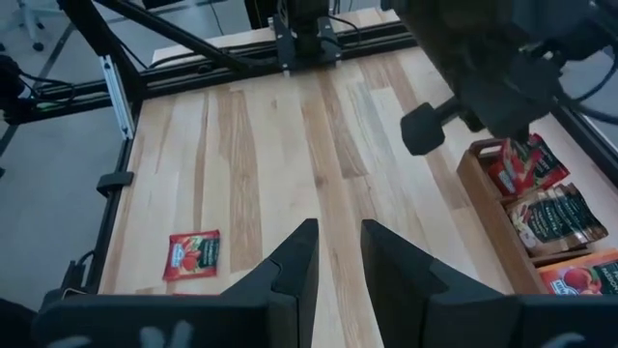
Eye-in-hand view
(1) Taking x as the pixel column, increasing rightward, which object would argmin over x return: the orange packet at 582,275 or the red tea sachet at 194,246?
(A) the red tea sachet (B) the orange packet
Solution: (A)
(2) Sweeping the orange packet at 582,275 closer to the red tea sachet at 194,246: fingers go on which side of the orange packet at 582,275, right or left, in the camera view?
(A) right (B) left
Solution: (A)
